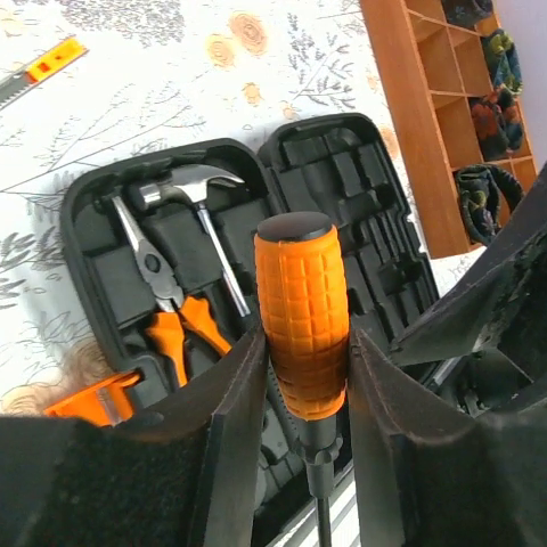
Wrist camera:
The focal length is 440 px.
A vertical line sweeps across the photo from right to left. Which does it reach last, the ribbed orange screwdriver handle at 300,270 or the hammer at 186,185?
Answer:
the hammer
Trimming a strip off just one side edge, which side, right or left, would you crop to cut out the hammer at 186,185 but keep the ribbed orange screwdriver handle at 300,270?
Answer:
left
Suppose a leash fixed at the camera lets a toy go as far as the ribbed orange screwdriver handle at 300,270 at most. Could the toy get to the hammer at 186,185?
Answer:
no
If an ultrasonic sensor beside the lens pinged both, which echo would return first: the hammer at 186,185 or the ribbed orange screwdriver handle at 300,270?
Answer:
the ribbed orange screwdriver handle
